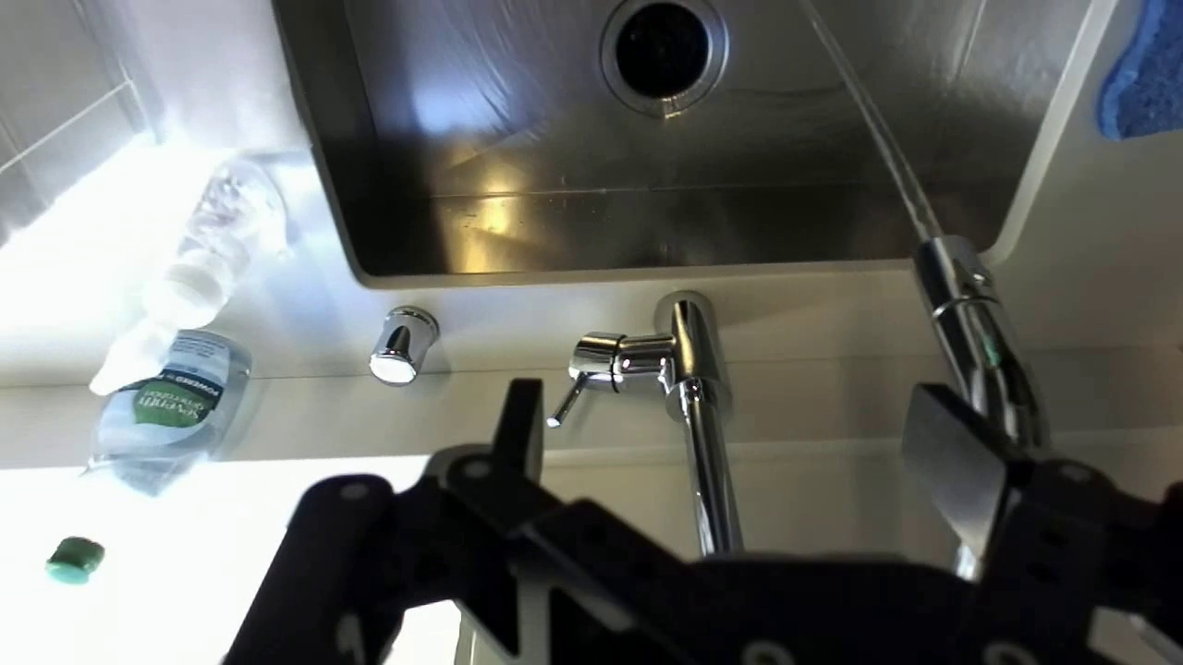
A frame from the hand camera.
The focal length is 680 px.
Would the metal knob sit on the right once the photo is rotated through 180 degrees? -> yes
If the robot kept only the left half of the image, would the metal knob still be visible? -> yes
